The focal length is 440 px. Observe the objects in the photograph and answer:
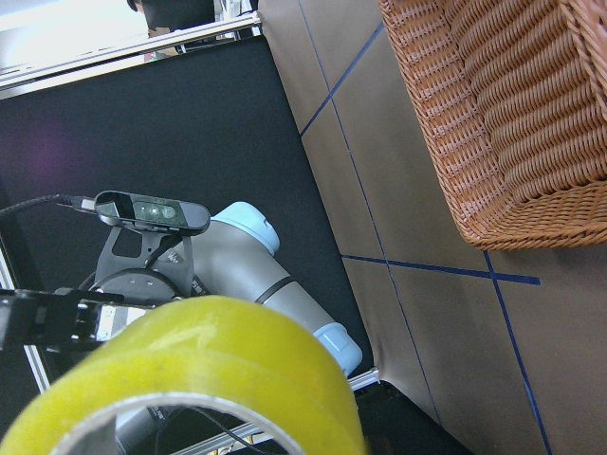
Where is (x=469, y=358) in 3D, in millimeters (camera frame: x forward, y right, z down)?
(764, 288, 232)

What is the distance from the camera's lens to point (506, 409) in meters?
0.698

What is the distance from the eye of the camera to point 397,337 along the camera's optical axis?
111.8 cm

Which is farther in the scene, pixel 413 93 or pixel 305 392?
pixel 413 93

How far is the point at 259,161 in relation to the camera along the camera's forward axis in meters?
1.382

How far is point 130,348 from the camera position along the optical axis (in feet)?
0.337

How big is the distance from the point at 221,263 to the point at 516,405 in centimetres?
50.5

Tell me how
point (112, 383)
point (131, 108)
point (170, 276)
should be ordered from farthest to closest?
point (131, 108)
point (170, 276)
point (112, 383)

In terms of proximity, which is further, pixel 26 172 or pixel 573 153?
pixel 26 172

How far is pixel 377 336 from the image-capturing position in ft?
4.284

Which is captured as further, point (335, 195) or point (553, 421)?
point (335, 195)

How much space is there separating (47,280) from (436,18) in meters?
1.236

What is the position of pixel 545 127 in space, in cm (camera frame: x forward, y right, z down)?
(42.0, 23.1, -9.5)

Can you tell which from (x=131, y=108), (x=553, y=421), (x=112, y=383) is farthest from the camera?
(x=131, y=108)

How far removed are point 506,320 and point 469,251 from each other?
0.355 feet

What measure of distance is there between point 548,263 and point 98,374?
0.509m

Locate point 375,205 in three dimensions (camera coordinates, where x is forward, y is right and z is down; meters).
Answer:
(0.959, 0.154, -0.046)

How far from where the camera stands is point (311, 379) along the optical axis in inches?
4.36

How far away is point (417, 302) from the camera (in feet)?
2.989

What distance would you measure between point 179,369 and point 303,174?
1.318 m

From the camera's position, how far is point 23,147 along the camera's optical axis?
127.0 centimetres

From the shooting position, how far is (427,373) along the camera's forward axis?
3.265ft

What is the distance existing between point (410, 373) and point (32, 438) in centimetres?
112.6
